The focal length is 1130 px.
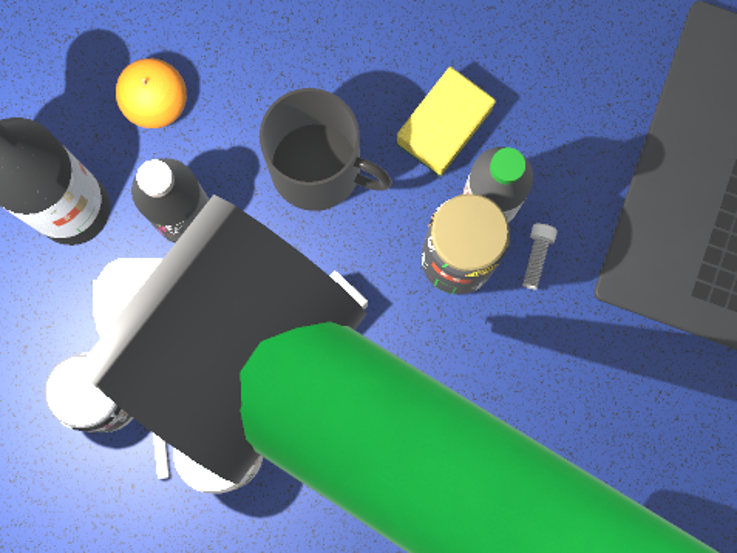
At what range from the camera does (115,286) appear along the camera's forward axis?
0.64m

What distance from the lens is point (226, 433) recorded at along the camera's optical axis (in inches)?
18.30

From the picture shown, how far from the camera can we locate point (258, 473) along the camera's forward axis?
43.66 inches

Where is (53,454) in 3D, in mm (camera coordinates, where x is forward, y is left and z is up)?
(1111, 308, -175)

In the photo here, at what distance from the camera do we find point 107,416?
3.346 feet

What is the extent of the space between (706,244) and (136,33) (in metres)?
0.62

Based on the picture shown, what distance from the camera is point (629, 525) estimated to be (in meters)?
0.42

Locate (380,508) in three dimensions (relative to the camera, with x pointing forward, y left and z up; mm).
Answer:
(446, -5, -92)

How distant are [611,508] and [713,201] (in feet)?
2.53

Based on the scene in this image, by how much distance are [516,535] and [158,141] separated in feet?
2.68

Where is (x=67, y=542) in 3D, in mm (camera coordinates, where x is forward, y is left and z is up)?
(1099, 292, -259)

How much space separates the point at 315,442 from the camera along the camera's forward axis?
1.483 feet

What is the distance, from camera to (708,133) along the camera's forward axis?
3.770 ft

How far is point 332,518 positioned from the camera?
3.617 feet

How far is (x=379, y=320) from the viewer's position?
1132 mm
